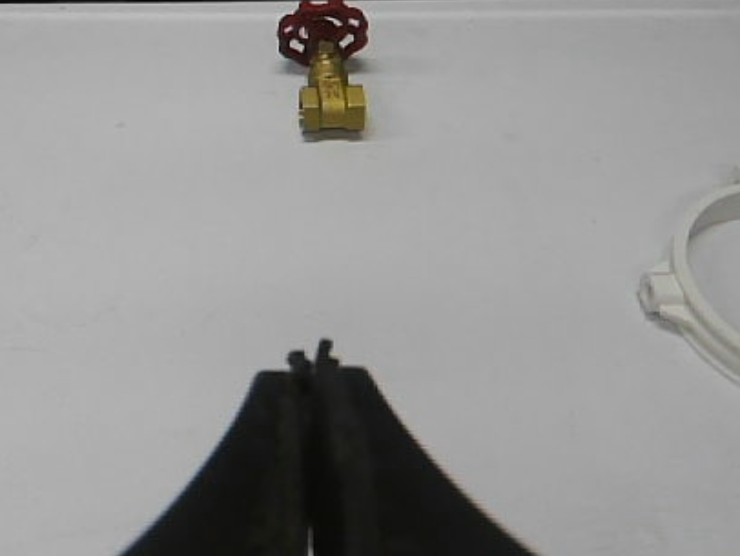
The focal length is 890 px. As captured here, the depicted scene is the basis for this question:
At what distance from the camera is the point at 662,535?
0.35 metres

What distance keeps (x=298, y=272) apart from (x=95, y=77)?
184mm

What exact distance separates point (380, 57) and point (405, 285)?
0.576 feet

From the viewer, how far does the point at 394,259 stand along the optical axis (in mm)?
430

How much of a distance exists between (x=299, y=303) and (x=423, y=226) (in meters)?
0.08

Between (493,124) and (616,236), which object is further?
(493,124)

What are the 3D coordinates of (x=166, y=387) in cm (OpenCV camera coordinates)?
(-8.5, 4.6, 37.3)

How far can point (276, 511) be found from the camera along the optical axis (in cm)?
8.6

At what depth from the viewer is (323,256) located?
42.8 cm

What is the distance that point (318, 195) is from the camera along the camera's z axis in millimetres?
453

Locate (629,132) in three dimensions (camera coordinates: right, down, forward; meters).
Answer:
(0.144, -0.081, 0.505)

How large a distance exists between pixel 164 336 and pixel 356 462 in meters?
0.31

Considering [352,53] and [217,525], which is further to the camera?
[352,53]

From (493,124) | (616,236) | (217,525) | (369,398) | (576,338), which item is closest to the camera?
(217,525)

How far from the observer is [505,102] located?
1.684 ft

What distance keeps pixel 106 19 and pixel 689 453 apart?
40.2cm

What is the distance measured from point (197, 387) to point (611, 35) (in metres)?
0.35

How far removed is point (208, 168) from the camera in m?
0.46

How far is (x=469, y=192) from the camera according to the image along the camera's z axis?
46.4cm

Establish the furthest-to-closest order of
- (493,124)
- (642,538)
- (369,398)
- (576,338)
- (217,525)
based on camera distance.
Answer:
(493,124), (576,338), (642,538), (369,398), (217,525)

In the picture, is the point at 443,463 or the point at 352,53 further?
the point at 352,53

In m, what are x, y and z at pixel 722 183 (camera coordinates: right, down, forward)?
(0.184, -0.050, 0.484)

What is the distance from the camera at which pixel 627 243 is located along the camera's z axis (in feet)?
1.48
